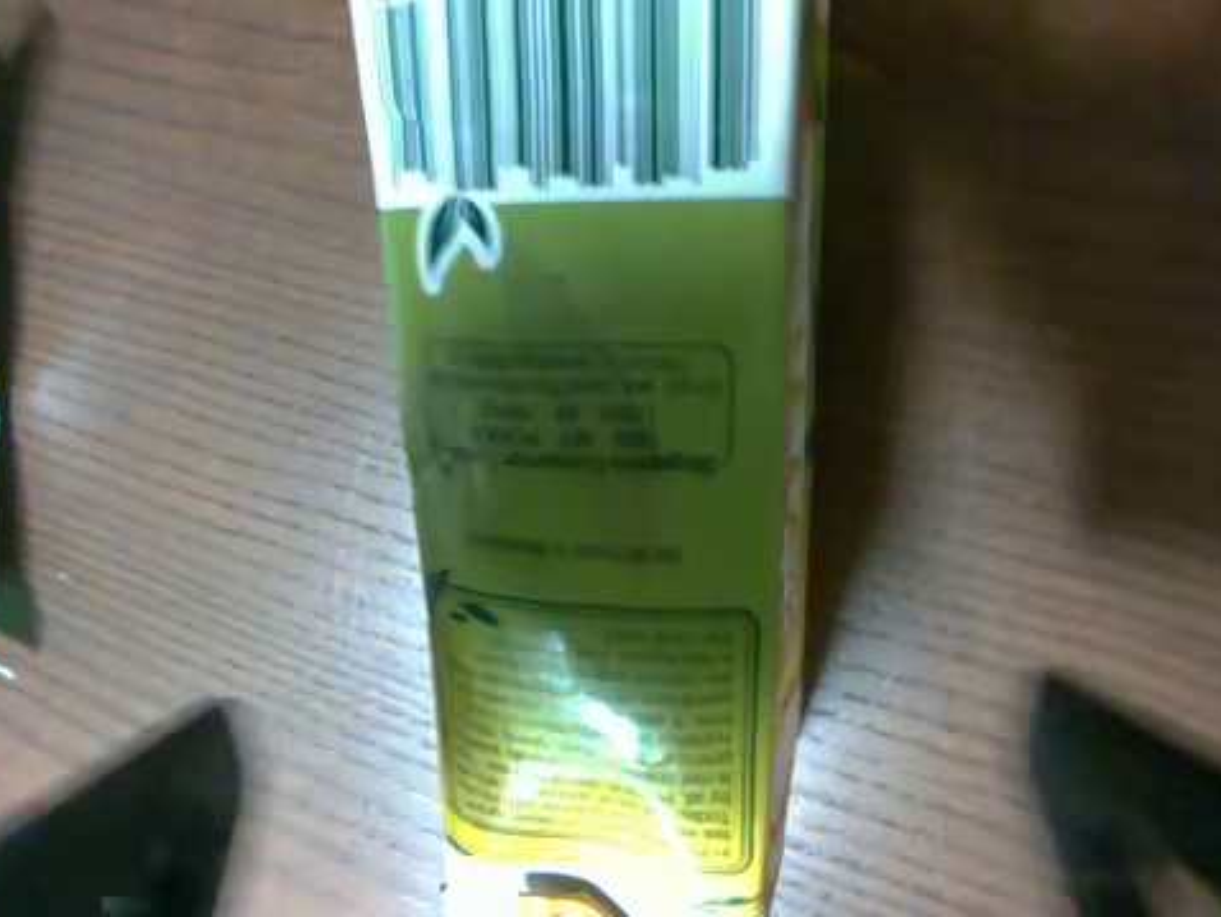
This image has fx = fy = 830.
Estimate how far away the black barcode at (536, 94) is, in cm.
6.8
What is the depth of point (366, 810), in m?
0.171
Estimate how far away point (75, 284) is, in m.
0.153
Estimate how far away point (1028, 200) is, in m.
0.106
